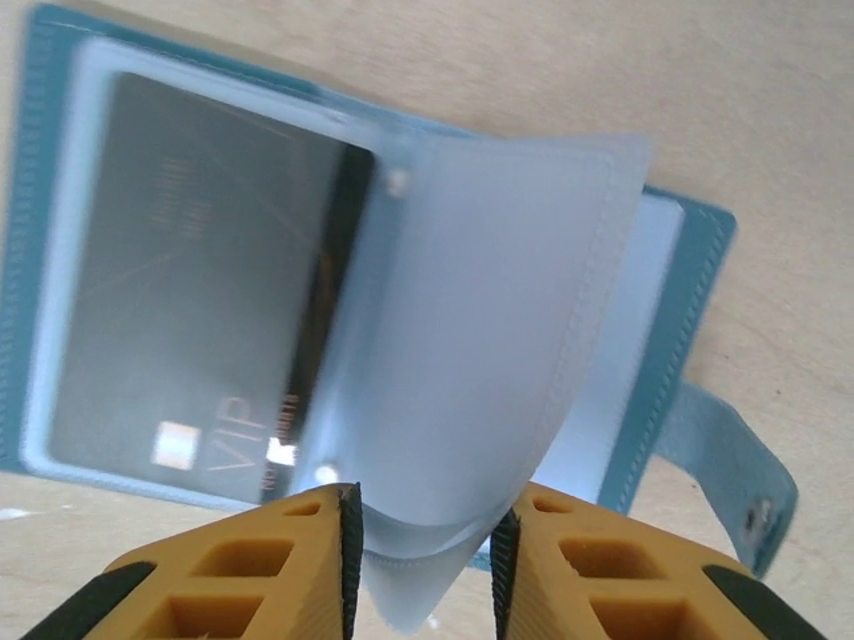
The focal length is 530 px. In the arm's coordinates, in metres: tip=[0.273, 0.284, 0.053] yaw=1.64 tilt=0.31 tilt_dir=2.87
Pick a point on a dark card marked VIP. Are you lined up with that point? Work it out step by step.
Dark card marked VIP: at (187, 307)
Where the gripper would land: (411, 419)
Gap right in the image: about -0.049 m
Gap up in the image: about 0.032 m
Image right, in the arm's axes = (cos(yaw), sin(yaw)) = (cos(1.64), sin(1.64)) = (-0.069, 0.998)
Image up, in the arm's axes = (-sin(yaw), cos(yaw)) = (-0.998, -0.069)
Move = gap right * image right + gap up * image up = -0.049 * (-0.069, 0.998) + 0.032 * (-0.998, -0.069) = (-0.029, -0.051) m
Target = tip + move = (0.273, 0.284) + (-0.029, -0.051) = (0.244, 0.233) m
Length of the move = sqrt((-0.029)^2 + (-0.051)^2) = 0.059 m
Lined up (within 0.02 m)? 0.059 >= 0.02, so no
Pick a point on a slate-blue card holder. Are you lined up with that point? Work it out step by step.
Slate-blue card holder: at (695, 286)
Where the gripper would land: (411, 419)
Gap right in the image: about 0.067 m
Gap up in the image: about 0.034 m
Image right, in the arm's axes = (cos(yaw), sin(yaw)) = (cos(1.64), sin(1.64)) = (-0.069, 0.998)
Image up, in the arm's axes = (-sin(yaw), cos(yaw)) = (-0.998, -0.069)
Move = gap right * image right + gap up * image up = 0.067 * (-0.069, 0.998) + 0.034 * (-0.998, -0.069) = (-0.039, 0.065) m
Target = tip + move = (0.273, 0.284) + (-0.039, 0.065) = (0.234, 0.349) m
Length of the move = sqrt((-0.039)^2 + 0.065^2) = 0.076 m
Lined up (within 0.02 m)? 0.076 >= 0.02, so no
